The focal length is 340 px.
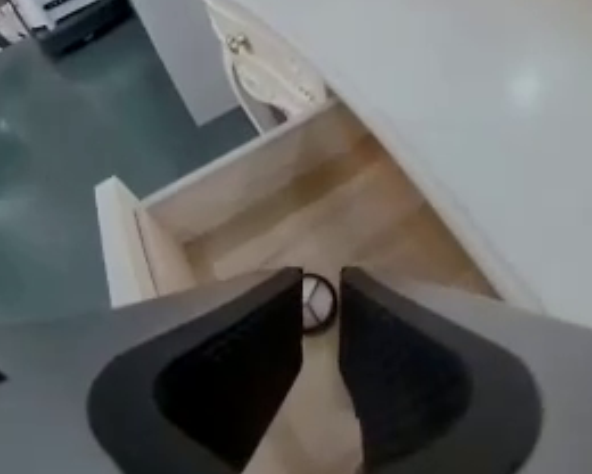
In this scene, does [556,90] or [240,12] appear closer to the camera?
[556,90]

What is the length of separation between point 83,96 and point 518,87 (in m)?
2.011

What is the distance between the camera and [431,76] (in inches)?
8.48

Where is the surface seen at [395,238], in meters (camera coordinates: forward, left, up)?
(0.313, -0.089, -0.004)

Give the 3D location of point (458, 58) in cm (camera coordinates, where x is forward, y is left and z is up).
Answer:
(21.7, -12.4, 12.8)

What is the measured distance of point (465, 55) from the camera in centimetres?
21.7

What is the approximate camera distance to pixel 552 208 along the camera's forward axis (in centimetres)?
15.9

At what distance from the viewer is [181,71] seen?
42.57 inches

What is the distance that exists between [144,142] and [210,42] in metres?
0.567

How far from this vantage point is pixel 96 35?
1.833 m

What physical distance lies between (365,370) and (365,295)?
2.8 cm

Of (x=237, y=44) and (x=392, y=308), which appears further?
(x=237, y=44)

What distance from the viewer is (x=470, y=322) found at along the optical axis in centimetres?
8.2

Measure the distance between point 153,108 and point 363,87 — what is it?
4.936ft

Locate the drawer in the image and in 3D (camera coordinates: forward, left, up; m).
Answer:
[281, 183], at (0.339, 0.015, 0.051)

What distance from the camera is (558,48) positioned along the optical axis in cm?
19.8

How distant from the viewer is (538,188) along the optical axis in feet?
0.542

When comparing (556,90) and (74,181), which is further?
(74,181)
